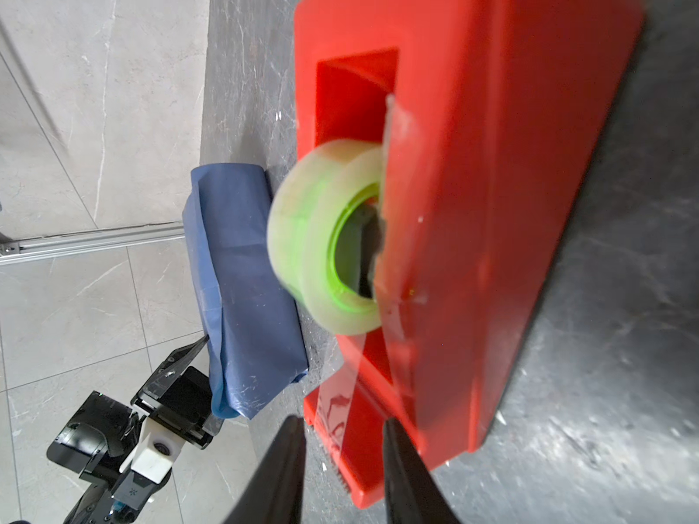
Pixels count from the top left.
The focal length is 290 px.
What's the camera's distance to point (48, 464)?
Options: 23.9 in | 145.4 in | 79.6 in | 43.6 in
23.9 in
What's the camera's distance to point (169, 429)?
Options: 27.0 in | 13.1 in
13.1 in
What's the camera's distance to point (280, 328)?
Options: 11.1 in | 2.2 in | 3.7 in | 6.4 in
11.1 in
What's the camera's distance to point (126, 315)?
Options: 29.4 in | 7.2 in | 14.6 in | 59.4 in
29.4 in
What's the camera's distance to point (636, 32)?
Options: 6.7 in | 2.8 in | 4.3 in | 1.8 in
2.8 in
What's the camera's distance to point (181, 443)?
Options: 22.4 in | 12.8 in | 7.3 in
12.8 in
